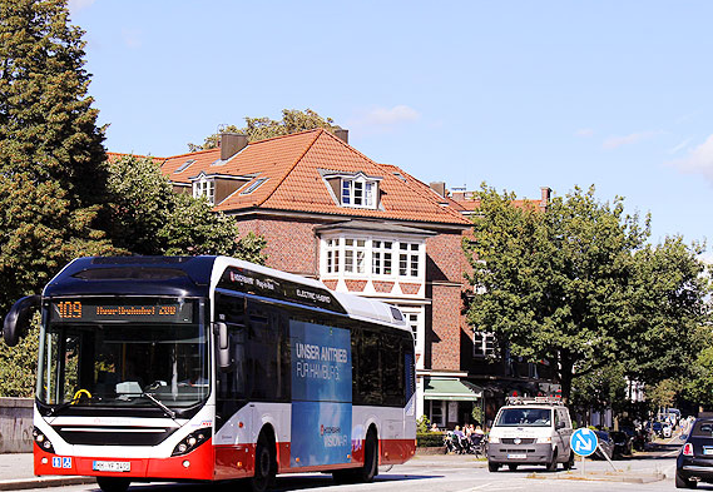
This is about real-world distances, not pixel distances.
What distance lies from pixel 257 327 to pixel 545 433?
63.9 ft

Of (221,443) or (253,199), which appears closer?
(221,443)

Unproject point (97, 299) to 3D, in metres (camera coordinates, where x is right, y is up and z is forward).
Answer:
(-3.60, -0.75, 19.17)

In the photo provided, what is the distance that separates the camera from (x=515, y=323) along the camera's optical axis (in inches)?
2679

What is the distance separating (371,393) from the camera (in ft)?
86.5

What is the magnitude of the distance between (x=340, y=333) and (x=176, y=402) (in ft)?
20.9

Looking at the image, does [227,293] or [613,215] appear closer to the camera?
[227,293]

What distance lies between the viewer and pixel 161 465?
18679 millimetres

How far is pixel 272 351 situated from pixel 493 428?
61.3ft

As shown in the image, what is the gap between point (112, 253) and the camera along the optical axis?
46.2 metres

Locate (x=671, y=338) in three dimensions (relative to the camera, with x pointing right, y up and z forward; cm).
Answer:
(1523, -449, 6748)

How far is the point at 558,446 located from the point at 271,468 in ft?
62.8

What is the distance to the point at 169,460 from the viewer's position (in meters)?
18.7

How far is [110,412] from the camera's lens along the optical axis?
18.8 meters

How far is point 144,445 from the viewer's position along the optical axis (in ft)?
61.4

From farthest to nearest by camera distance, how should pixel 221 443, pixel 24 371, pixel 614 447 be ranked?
pixel 614 447
pixel 24 371
pixel 221 443

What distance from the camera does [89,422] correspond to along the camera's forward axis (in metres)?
18.9

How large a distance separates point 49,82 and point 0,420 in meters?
20.6

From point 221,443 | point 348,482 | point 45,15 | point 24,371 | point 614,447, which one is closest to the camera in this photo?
point 221,443

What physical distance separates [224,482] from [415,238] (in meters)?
47.4

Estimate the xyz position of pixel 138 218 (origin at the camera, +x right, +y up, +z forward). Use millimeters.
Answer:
(-8576, 1086, 54506)

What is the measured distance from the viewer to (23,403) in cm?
3081

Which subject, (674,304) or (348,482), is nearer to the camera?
(348,482)
